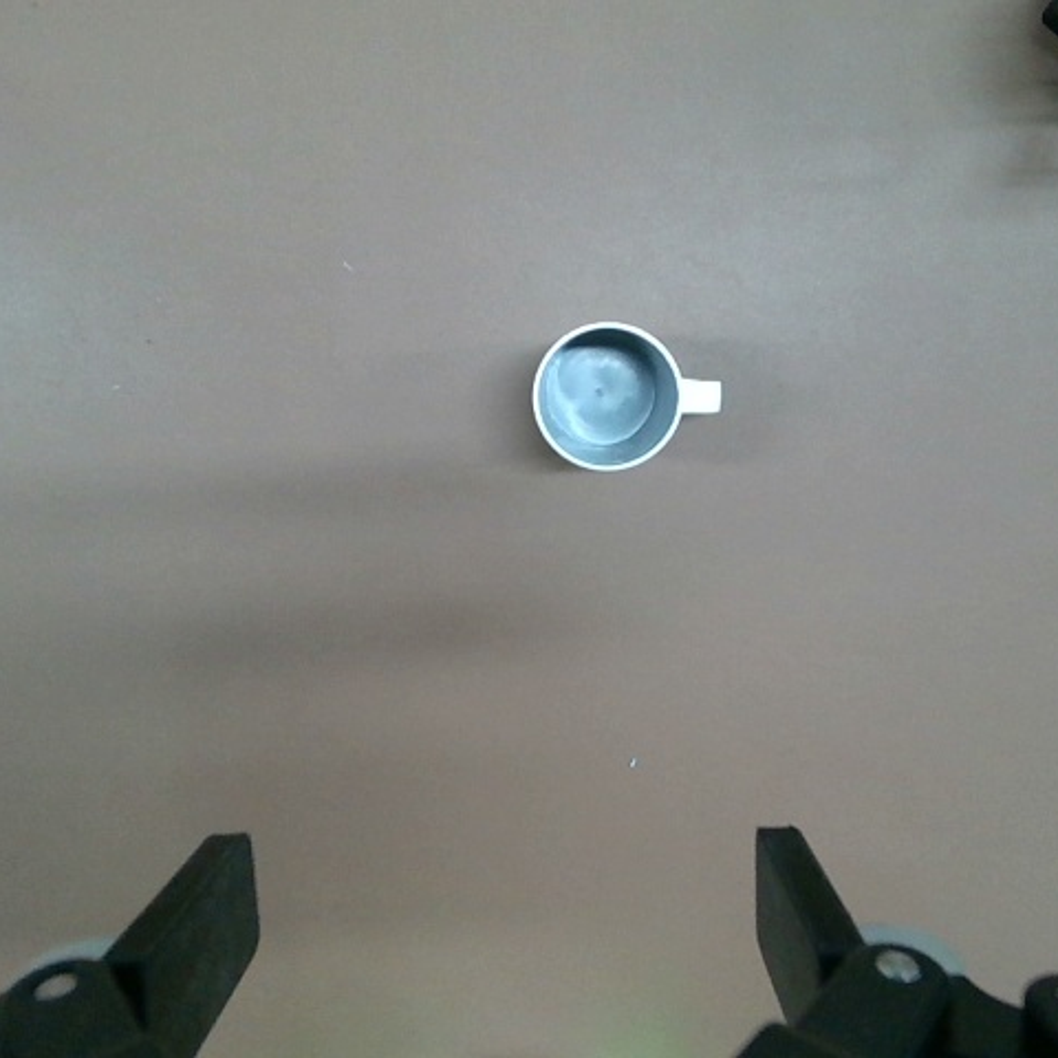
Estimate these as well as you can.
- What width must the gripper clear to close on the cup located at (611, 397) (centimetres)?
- 9.7 cm
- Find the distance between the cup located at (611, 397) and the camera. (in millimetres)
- 554 mm
